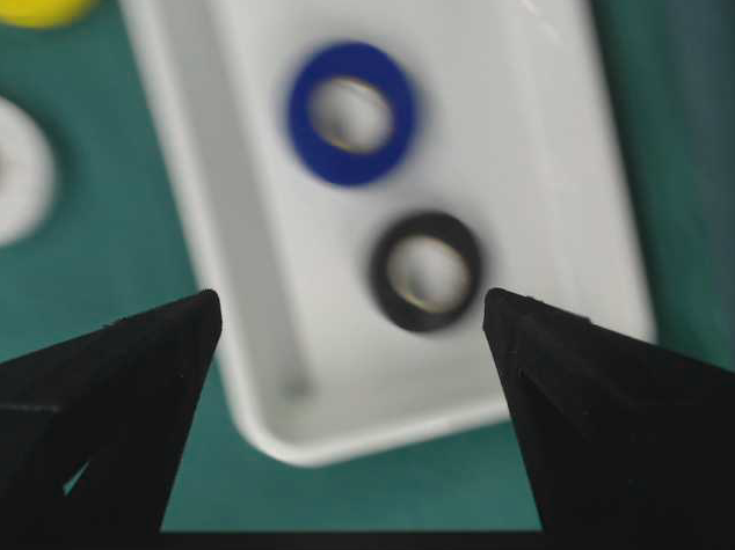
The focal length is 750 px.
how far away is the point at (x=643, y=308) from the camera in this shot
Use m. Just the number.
0.401
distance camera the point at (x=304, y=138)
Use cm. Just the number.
38.3
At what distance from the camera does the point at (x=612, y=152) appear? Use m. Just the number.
0.399
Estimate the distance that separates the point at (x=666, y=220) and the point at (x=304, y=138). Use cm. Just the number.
22.2
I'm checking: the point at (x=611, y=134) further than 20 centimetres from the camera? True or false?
True.
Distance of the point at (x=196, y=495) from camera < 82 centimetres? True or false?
True.
